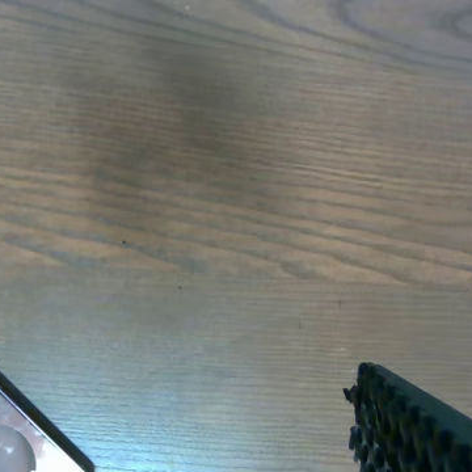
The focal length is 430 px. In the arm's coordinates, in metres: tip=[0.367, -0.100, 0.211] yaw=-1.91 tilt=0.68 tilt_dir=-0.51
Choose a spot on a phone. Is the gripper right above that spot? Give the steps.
Phone: at (22, 445)
Spot straight below the gripper: (132, 346)
Error right in the image ≈ -0.070 m
Error up in the image ≈ -0.064 m
Image right, in the arm's axes = (cos(yaw), sin(yaw)) = (cos(-1.91), sin(-1.91)) = (-0.333, -0.943)
Image up, in the arm's axes = (-sin(yaw), cos(yaw)) = (0.943, -0.333)
Move = error right * image right + error up * image up = -0.070 * (-0.333, -0.943) + (-0.064) * (0.943, -0.333) = (-0.037, 0.087) m
New position = tip + move = (0.367, -0.100) + (-0.037, 0.087) = (0.330, -0.013) m
Distance to move = sqrt((-0.037)^2 + 0.087^2) = 0.095 m
Lined up (within 0.02 m)? 0.095 >= 0.02, so no
